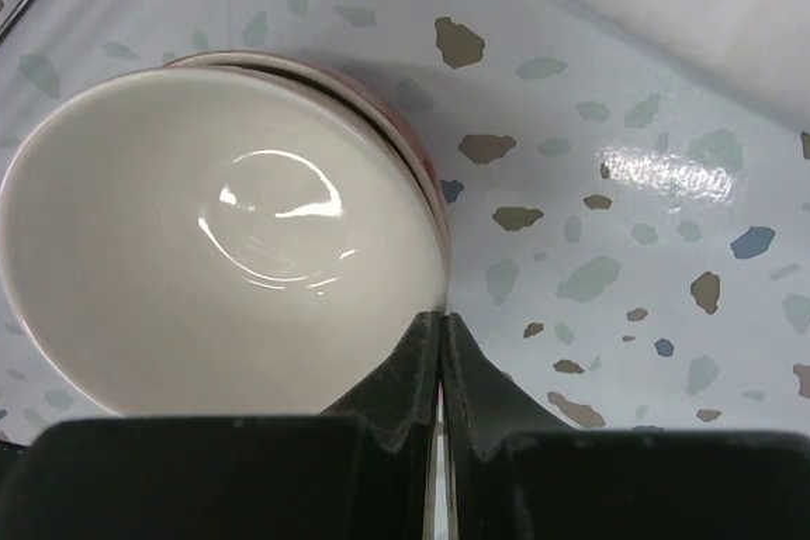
The bowl @ (215, 248) lies roughly 90 mm from the fingertips.
